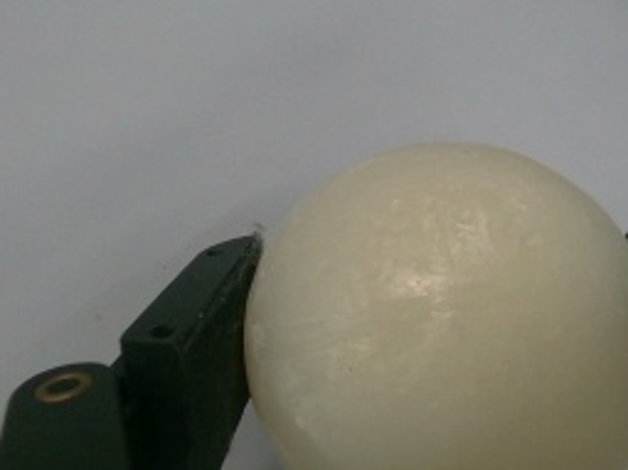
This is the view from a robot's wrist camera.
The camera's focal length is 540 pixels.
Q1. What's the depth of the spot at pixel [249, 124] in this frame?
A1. Around 15.5 centimeters

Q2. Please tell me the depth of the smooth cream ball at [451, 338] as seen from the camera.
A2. Around 6.9 centimeters

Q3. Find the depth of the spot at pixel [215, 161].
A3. Around 15.0 centimeters

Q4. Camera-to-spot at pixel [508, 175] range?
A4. Around 7.9 centimeters

